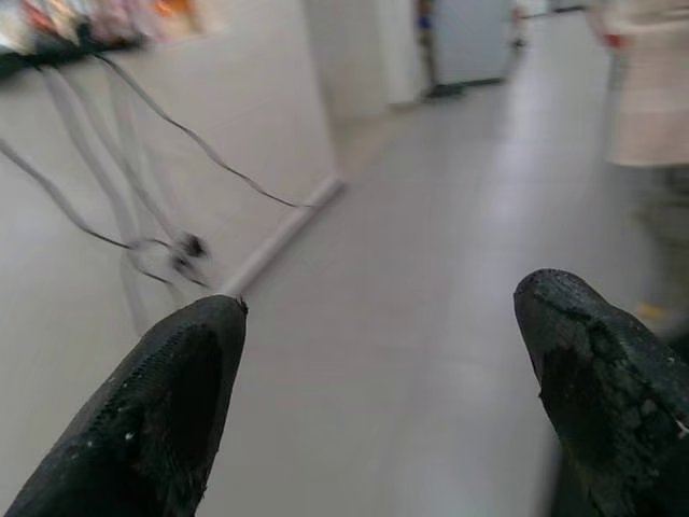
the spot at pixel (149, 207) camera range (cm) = 107
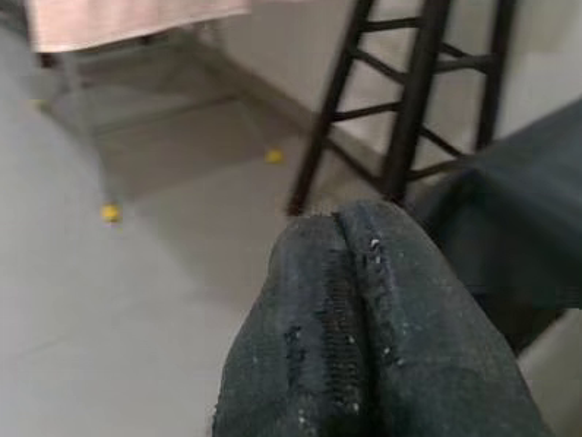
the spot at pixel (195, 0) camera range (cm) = 90
